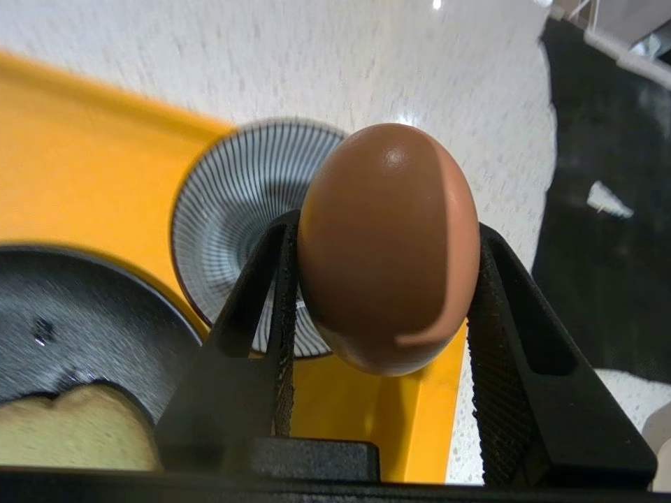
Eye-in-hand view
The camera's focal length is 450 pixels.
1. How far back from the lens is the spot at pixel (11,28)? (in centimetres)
Its depth is about 24.0 cm.
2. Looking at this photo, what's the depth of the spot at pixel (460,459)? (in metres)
Close to 0.279 m.
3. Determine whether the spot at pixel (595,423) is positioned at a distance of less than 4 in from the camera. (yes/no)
Yes.
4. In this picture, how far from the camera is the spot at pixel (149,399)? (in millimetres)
220 mm from the camera.
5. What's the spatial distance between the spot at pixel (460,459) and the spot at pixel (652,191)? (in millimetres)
It's about 272 mm.
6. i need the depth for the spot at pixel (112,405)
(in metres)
About 0.211 m from the camera.
